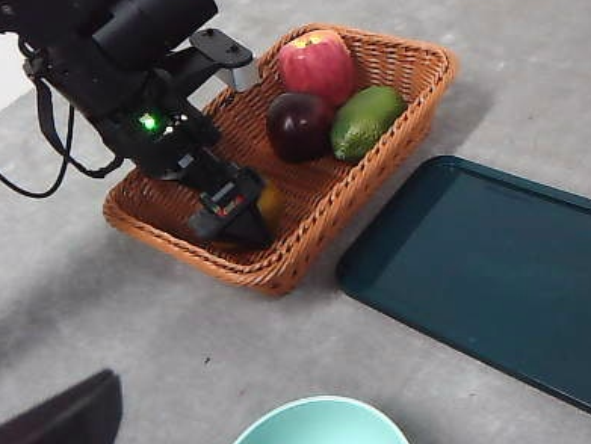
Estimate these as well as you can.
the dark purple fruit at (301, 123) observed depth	58.4 centimeters.
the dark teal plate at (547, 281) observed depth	47.4 centimeters.
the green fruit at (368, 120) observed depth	56.7 centimeters.
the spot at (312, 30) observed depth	64.9 centimeters.
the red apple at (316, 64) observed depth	61.7 centimeters.
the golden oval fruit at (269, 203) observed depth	55.4 centimeters.
